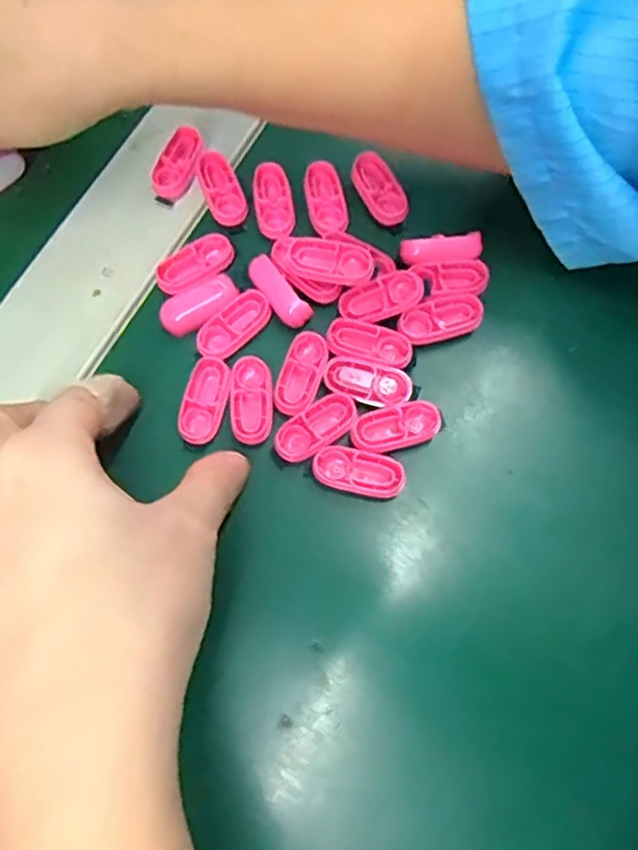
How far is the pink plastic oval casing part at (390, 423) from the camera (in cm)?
25.3
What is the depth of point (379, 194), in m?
0.281
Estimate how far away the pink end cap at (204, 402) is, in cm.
25.2
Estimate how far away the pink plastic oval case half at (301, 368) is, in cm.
25.7
